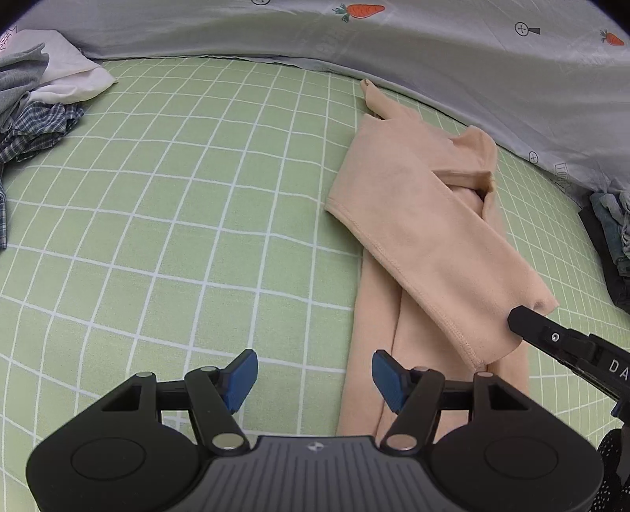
I want to know how far the point at (204, 74) is from the camera. Use a full sentence.
The range from the camera to the point at (204, 74) is 11.9 inches.

What is the depth value of the point at (162, 268)? Use a full sentence.
Along the camera's viewing axis, the point at (162, 268) is 7.5 inches out.

Give me the range from the camera to the point at (374, 332). Use a full sentence.
From the lens, the point at (374, 332) is about 8.0 inches away.

Check whether the distance from the camera to the point at (139, 199) is below 11 inches. (yes/no)
Yes

Is the point at (195, 324) nearer to the camera than the point at (165, 205), or the other way round? Use a full sentence.
Looking at the point at (165, 205) and the point at (195, 324), the camera sits closer to the point at (195, 324).

